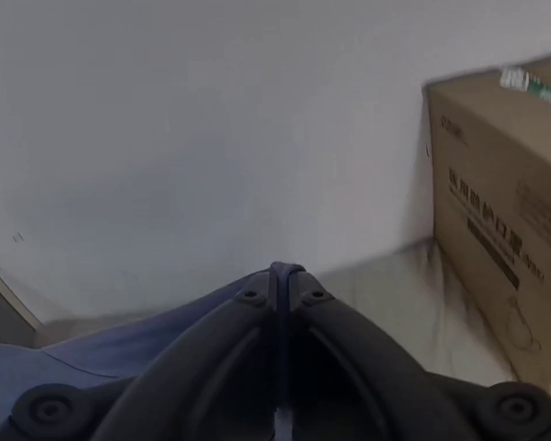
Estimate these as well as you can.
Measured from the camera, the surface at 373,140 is 75.8 cm away.
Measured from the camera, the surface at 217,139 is 72.3 cm away.
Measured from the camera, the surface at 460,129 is 60.2 cm away.
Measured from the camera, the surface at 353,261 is 99.5 cm away.
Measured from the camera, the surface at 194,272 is 96.5 cm away.
